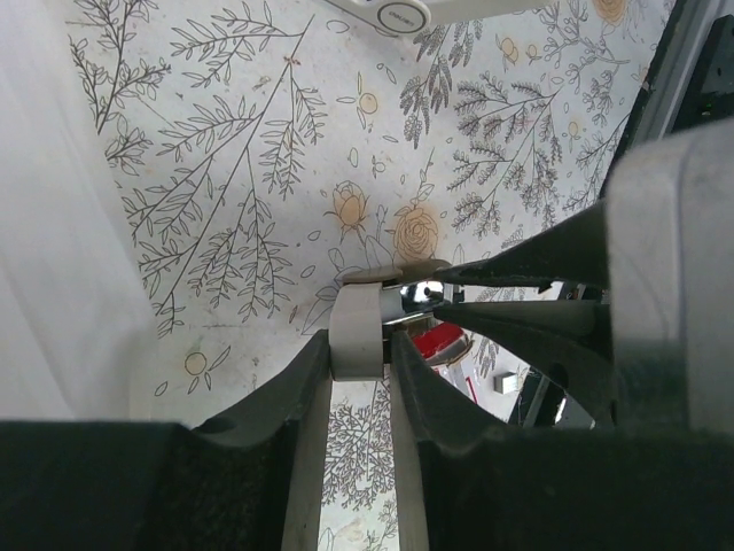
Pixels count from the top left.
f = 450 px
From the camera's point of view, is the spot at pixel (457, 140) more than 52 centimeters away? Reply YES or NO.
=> NO.
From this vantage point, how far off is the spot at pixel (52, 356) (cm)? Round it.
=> 12 centimeters.
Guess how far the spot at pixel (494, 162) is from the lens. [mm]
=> 242 millimeters.
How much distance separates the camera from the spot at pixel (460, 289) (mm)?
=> 214 millimeters.
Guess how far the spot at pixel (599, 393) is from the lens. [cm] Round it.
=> 11 centimeters.
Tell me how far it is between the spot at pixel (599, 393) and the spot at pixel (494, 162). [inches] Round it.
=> 6 inches.
